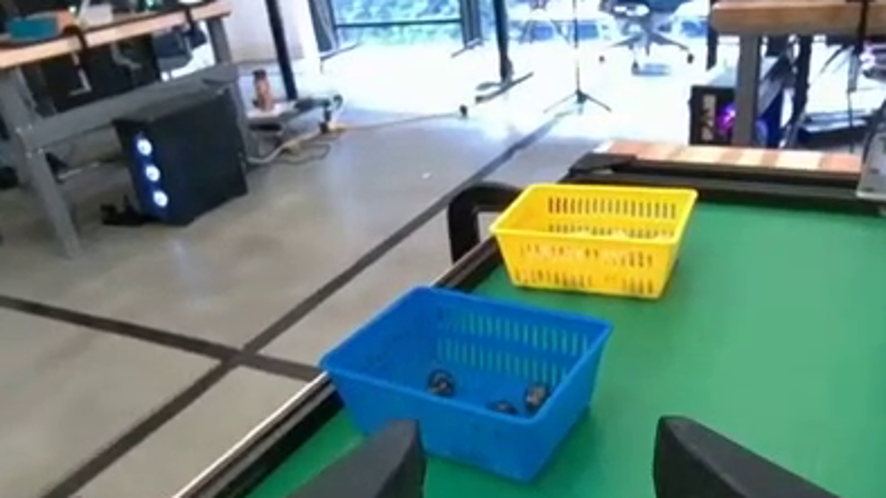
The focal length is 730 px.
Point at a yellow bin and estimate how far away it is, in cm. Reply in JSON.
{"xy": [603, 253], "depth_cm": 60.0}
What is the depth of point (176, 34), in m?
3.495
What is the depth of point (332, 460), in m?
0.474
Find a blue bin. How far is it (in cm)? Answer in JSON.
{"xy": [506, 345], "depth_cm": 52.8}
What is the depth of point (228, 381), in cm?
198.5
